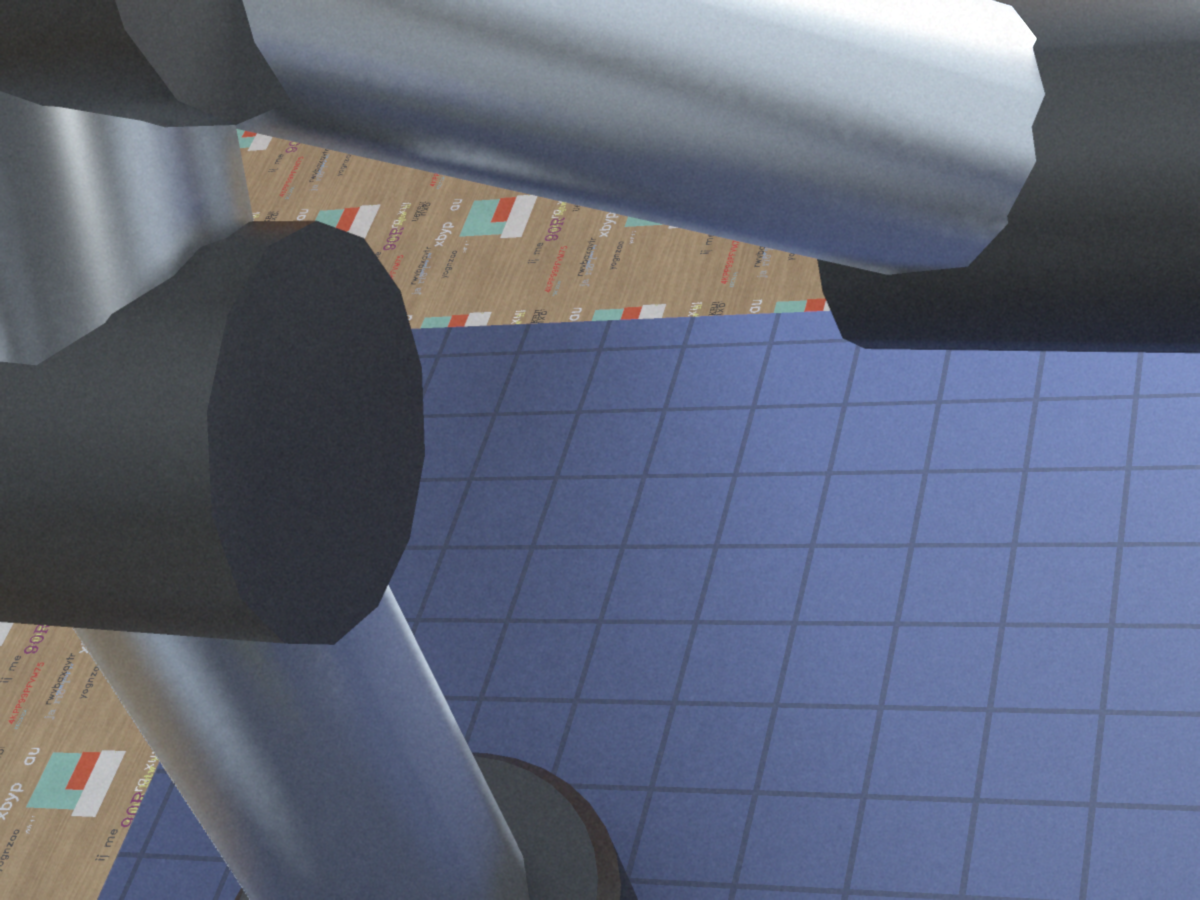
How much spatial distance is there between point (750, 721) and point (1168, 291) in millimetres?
184

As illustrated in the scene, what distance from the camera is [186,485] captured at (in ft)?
1.11

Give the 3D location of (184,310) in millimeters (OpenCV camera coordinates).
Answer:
(-64, -22, 345)

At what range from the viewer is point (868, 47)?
0.38 m

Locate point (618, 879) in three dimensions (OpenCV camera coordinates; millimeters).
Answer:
(4, 92, 478)

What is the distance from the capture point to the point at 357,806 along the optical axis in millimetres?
419

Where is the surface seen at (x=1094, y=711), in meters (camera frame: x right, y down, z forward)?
(0.114, 0.061, 0.515)

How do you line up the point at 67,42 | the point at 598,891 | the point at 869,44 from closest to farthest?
the point at 67,42, the point at 869,44, the point at 598,891

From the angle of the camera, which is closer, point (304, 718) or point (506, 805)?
point (304, 718)

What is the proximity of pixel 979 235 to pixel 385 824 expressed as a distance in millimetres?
157

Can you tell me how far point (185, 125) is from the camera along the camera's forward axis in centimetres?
34.4

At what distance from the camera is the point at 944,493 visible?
1.893ft

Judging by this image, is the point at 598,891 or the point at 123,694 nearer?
the point at 123,694

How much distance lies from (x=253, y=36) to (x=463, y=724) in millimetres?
258

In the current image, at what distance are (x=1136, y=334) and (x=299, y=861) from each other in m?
0.19

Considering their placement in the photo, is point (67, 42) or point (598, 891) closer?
point (67, 42)

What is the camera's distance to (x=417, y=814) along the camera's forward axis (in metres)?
0.43

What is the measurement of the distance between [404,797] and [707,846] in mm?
113

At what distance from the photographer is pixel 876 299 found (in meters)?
0.42

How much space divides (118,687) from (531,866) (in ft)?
0.39

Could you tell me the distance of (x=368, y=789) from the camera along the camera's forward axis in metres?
0.42

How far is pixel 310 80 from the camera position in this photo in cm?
35.3

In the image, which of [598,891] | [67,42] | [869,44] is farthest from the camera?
[598,891]
